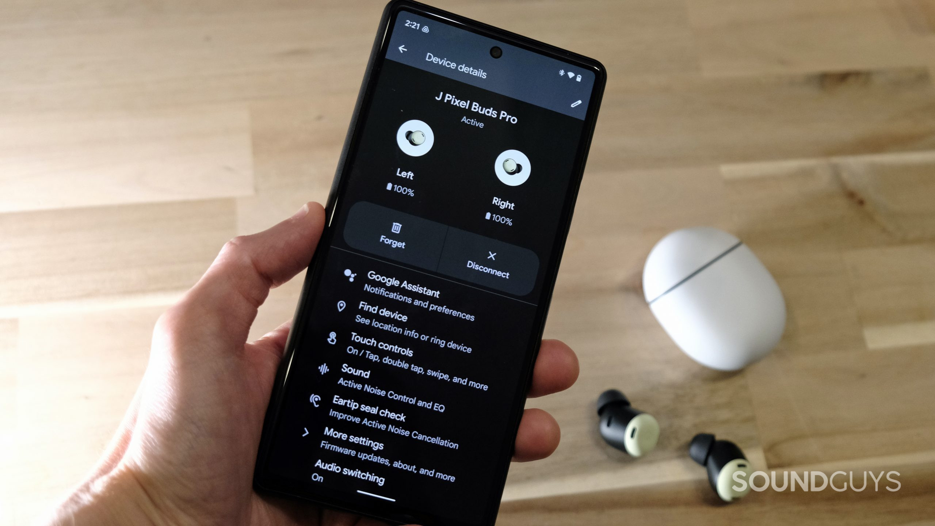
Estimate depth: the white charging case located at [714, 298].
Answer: 31.4 cm
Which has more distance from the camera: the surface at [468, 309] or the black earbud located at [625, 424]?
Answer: The black earbud located at [625, 424]
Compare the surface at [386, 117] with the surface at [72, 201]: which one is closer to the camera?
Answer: The surface at [386, 117]
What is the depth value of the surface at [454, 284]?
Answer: 26.2 cm
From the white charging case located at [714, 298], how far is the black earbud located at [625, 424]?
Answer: 5.8 cm
